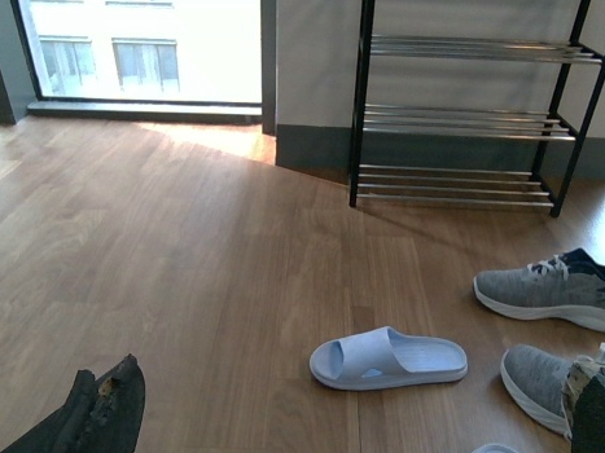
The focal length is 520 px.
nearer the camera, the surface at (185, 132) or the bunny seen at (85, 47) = not in view
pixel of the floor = (147, 275)
